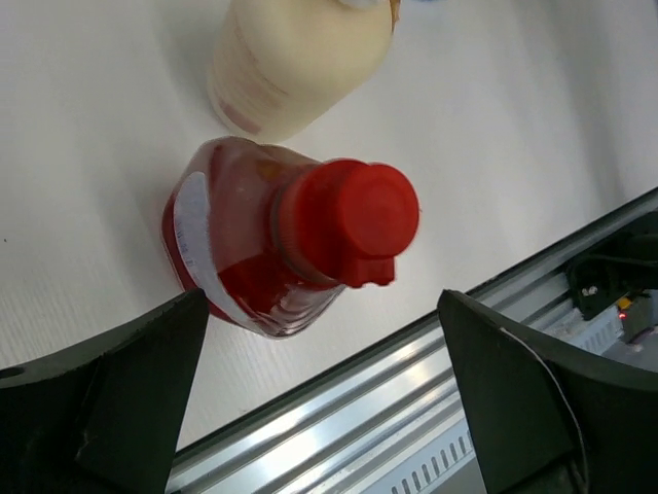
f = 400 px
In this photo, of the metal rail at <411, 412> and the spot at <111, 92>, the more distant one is the metal rail at <411, 412>.
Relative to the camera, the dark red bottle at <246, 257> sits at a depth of 12.2 centimetres.
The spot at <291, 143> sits 29.6 centimetres from the camera.
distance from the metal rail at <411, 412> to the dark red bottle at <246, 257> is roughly 26.7 centimetres
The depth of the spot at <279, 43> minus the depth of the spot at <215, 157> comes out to 3.1 centimetres.
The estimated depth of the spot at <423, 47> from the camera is 35.5 centimetres.
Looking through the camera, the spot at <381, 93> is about 33.3 centimetres away.
